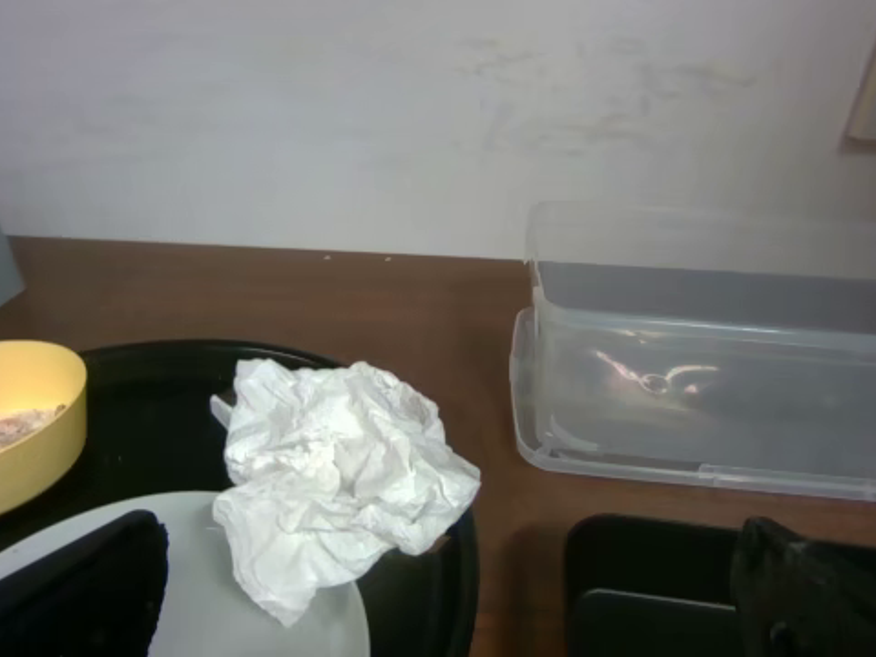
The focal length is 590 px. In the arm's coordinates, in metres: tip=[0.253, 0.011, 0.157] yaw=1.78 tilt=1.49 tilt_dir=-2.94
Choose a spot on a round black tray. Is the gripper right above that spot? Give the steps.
Round black tray: pixel (152, 453)
Spot straight below the gripper: below the picture
Offset right in the picture: about -0.169 m
Offset up in the picture: about 0.200 m
Picture right, in the arm's axes = (cos(yaw), sin(yaw)) = (cos(1.78), sin(1.78)) = (-0.208, 0.978)
Picture up, in the arm's axes = (-sin(yaw), cos(yaw)) = (-0.978, -0.208)
Move = offset right * picture right + offset up * picture up = -0.169 * (-0.208, 0.978) + 0.200 * (-0.978, -0.208) = (-0.160, -0.207) m
Target = tip + move = (0.253, 0.011) + (-0.160, -0.207) = (0.093, -0.196) m
Length of the move = sqrt((-0.160)^2 + (-0.207)^2) = 0.262 m
Lined up (within 0.02 m)? 0.262 >= 0.02, so no
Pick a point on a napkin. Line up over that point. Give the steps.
Napkin: pixel (354, 490)
Spot straight below the gripper: below the picture
Offset right in the picture: about -0.039 m
Offset up in the picture: about 0.135 m
Picture right, in the arm's axes = (cos(yaw), sin(yaw)) = (cos(1.78), sin(1.78)) = (-0.208, 0.978)
Picture up, in the arm's axes = (-sin(yaw), cos(yaw)) = (-0.978, -0.208)
Move = offset right * picture right + offset up * picture up = -0.039 * (-0.208, 0.978) + 0.135 * (-0.978, -0.208) = (-0.124, -0.066) m
Target = tip + move = (0.253, 0.011) + (-0.124, -0.066) = (0.129, -0.055) m
Length of the move = sqrt((-0.124)^2 + (-0.066)^2) = 0.140 m
Lined up before the move (within 0.02 m)? 0.140 >= 0.02, so no
